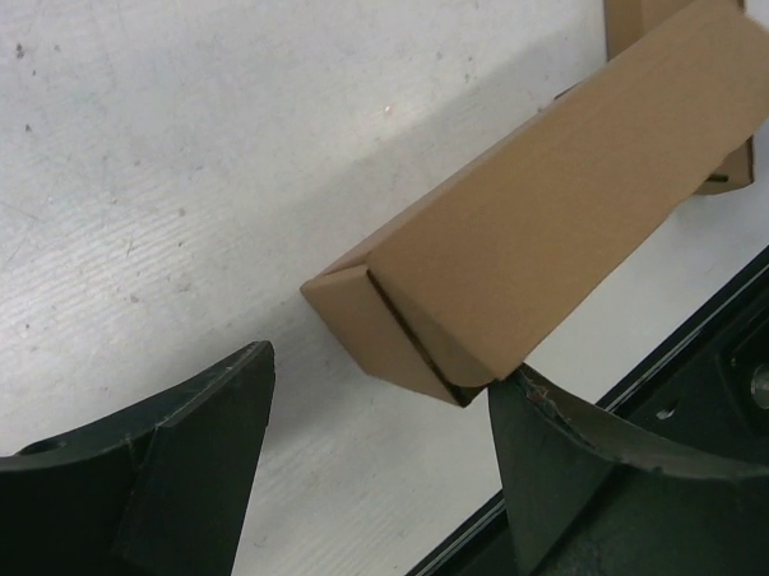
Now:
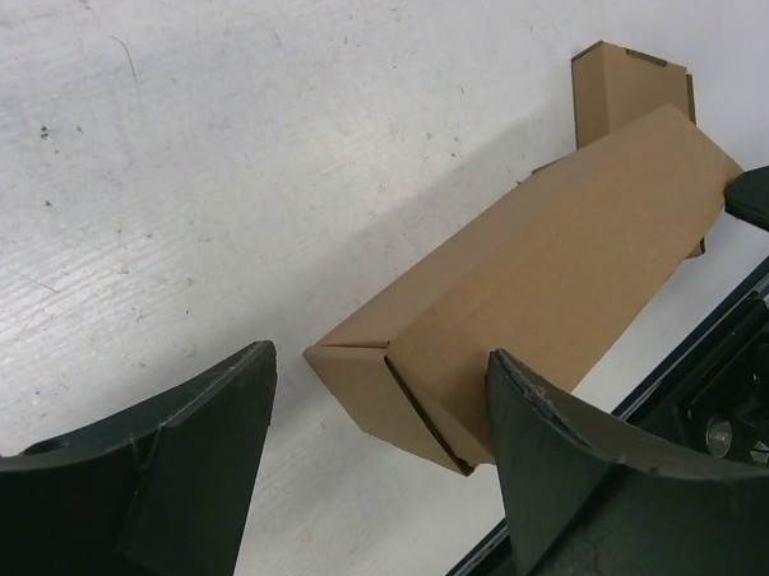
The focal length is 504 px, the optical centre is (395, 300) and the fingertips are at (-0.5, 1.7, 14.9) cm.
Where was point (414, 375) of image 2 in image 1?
[398, 287]
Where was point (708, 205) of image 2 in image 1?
[758, 98]
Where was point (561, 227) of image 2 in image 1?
[577, 130]
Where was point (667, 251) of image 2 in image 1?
[705, 148]
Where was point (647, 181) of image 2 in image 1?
[680, 78]
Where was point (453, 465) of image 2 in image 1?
[448, 396]
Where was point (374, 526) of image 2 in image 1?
[383, 470]
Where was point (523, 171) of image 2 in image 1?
[546, 96]
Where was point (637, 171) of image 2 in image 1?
[668, 67]
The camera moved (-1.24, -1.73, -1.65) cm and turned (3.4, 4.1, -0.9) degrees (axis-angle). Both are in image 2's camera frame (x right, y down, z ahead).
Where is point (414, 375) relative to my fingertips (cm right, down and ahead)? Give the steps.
Match in image 1: (398, 287)
Lens distortion: small
Without the rotation = (398, 287) rotated by (-3.4, -4.1, 0.9) degrees = (362, 317)
Shift in y = 317 - 375 = -58 px
Pixels from centre = 317 - 300 = 17 px
Depth = (focal length · move down - pixels from centre · move ahead) / shift = (504 · (-1.73) - 17 · (-1.65)) / (-58) = (-871.92 - (-28.05)) / (-58) = -843.87 / (-58) = 14.5 cm
Right of the camera = (x - centre x) · depth / focal length = (414 - 395) · 14.5 / 504 = 0.5 cm
Down from the camera = (y - centre y) · depth / focal length = (375 - 300) · 14.5 / 504 = 2.2 cm
From the fingertips = (right, down, depth) - fingertips = (0.5, 2.2, 14.5) - (-0.5, 1.7, 14.9) = (1.0, 0.5, -0.4) cm
Between the fingers? yes
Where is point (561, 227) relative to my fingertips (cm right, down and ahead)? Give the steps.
Match in image 1: (577, 130)
Lens distortion: small
Without the rotation = (577, 130) rotated by (-3.4, -4.1, 0.9) degrees = (537, 169)
Shift in y = 169 - 227 = -58 px
Pixels from centre = 169 - 300 = -131 px
Depth = (focal length · move down - pixels from centre · move ahead) / shift = (504 · (-1.73) - (-131) · (-1.65)) / (-58) = (-871.92 - 216.15) / (-58) = -1088.07 / (-58) = 18.8 cm
Right of the camera = (x - centre x) · depth / focal length = (561 - 395) · 18.8 / 504 = 6.2 cm
Down from the camera = (y - centre y) · depth / focal length = (227 - 300) · 18.8 / 504 = -2.7 cm
From the fingertips = (right, down, depth) - fingertips = (6.2, -2.7, 18.8) - (-0.5, 1.7, 14.9) = (6.7, -4.4, 3.9) cm
Between the fingers? no
